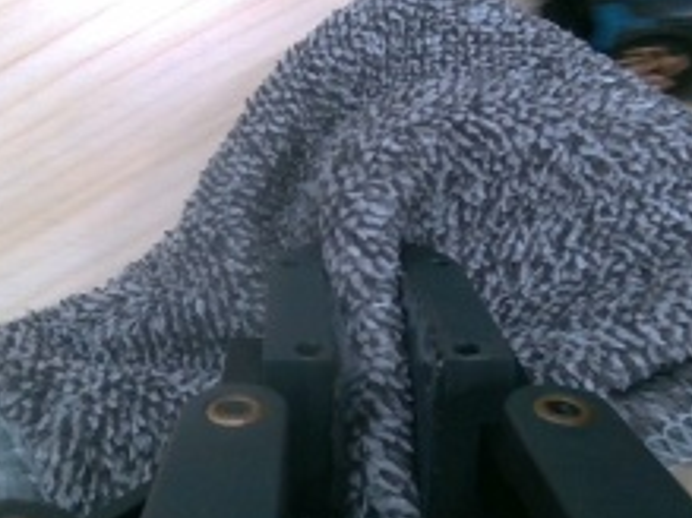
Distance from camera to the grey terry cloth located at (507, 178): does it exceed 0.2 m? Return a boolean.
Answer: false
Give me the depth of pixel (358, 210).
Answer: about 0.093 m
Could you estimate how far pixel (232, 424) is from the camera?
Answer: about 0.065 m
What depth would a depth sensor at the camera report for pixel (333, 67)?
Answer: about 0.112 m
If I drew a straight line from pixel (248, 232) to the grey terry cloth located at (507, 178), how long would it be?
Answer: about 0.039 m
